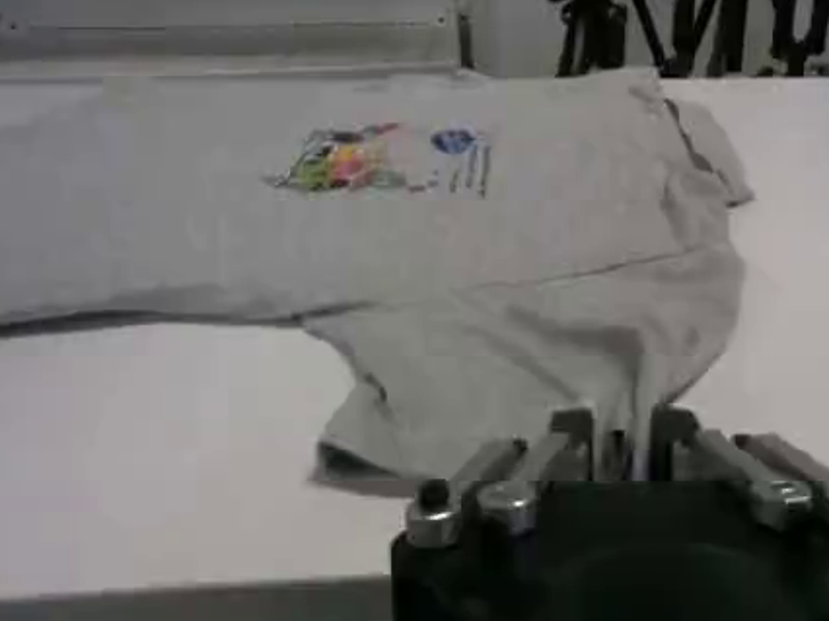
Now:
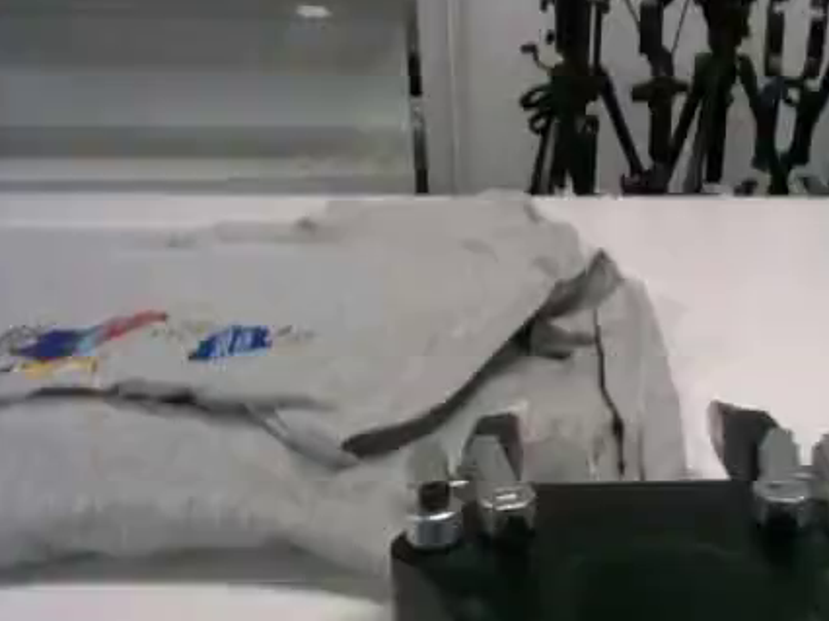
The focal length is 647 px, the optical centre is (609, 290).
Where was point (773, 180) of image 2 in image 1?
[789, 68]
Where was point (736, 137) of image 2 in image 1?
[755, 25]
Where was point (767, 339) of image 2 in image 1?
[802, 181]
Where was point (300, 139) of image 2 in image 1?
[338, 33]
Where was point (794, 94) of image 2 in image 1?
out of view
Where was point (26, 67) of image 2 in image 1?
out of view
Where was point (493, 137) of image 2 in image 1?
[516, 29]
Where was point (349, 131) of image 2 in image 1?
[382, 25]
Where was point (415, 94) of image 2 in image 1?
out of view
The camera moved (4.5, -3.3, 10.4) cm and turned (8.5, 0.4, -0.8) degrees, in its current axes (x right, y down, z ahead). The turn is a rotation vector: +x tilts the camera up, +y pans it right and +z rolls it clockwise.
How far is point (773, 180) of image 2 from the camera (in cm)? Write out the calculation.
In image 1: (789, 68)
Lens distortion: small
With the camera's turn undone = (789, 68) rotated by (-8.5, -0.4, 0.8) degrees = (780, 173)
Disparity in x = 780 − 773 = 7 px, too small to triangulate
Depth by eye ≈ 126.3 cm
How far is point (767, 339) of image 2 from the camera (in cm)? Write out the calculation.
In image 1: (802, 181)
Lens distortion: small
With the camera's turn undone = (802, 181) rotated by (-8.5, -0.4, 0.8) degrees = (795, 281)
Disparity in y = 281 − 339 = -58 px
Pixels from centre = 281 − 290 = -9 px
Depth = (focal length × move down − pixels from centre × move ahead) ÷ disparity = (647 × (-3.3) − (-9) × 10.4) ÷ (-58) = (-2135.1 − (-93.6)) ÷ (-58) = -2041.5 ÷ (-58) = 35.2 cm
